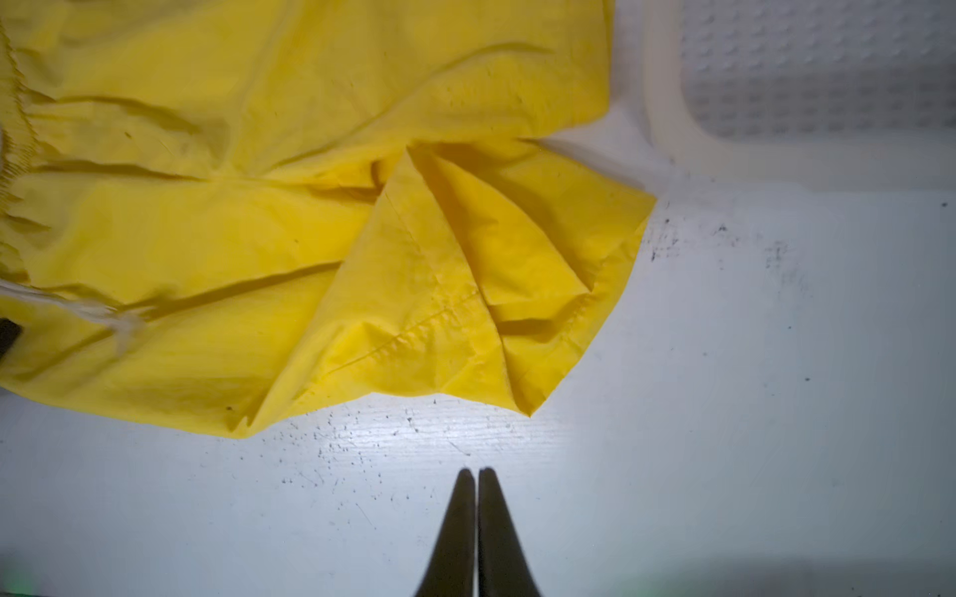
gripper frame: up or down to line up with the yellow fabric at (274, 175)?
up
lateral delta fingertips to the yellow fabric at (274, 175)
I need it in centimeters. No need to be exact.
left 14 centimeters
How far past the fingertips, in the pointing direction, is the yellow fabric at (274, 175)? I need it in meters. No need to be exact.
~0.18 meters
